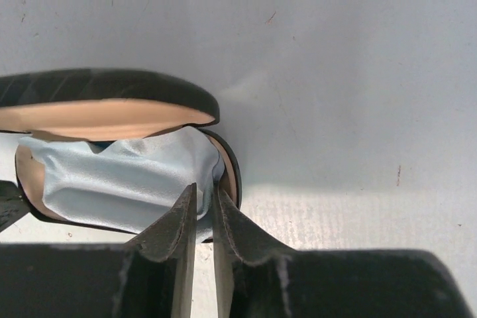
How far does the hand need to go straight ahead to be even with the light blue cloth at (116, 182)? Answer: 1.9 cm
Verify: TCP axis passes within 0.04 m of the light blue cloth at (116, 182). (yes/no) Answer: no
